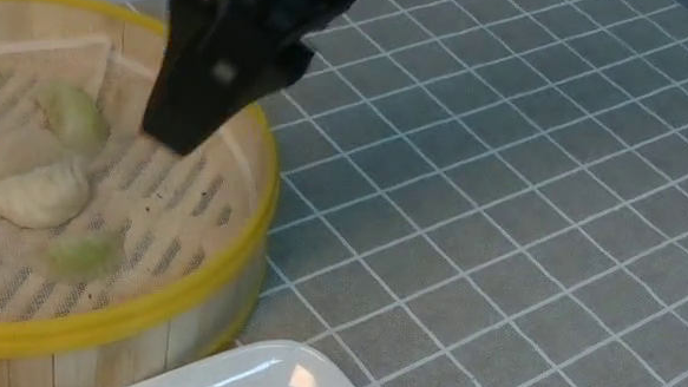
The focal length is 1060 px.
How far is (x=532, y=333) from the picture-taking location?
1.984ft

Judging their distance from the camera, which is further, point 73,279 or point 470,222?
point 470,222

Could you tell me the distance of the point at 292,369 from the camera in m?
0.515

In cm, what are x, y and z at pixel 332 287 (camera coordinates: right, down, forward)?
(-0.7, 5.3, 59.8)

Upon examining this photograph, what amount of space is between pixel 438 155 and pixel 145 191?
232 millimetres

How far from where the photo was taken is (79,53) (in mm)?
615

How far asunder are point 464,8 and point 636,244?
0.899ft

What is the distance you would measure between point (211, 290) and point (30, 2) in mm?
222

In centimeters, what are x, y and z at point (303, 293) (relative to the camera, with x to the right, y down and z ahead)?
(-2.2, 5.6, 59.0)

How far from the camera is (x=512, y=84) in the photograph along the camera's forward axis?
2.636 feet

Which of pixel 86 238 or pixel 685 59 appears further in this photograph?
pixel 685 59

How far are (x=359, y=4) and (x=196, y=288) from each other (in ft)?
1.372

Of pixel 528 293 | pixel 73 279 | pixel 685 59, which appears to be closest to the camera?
pixel 73 279

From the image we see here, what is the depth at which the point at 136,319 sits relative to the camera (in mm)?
456

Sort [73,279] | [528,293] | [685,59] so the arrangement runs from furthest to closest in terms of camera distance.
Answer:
[685,59]
[528,293]
[73,279]

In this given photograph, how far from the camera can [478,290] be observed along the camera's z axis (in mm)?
623

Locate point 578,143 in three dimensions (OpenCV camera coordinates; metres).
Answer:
(0.168, -0.036, 0.763)

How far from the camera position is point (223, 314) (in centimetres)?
51.1

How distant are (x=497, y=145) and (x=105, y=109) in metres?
0.278

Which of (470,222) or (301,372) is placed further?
(470,222)

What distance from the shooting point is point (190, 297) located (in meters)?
0.475

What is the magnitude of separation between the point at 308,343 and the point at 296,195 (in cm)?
12.1

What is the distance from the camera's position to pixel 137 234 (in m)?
0.530
